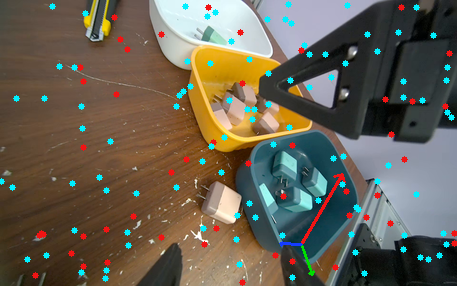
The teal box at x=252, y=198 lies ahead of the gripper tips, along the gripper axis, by 0.105 m.
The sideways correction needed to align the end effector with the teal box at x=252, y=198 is 0.032 m to the right.
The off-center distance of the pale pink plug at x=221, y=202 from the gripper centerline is 0.010 m to the left.
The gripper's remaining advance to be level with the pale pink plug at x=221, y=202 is 0.103 m.
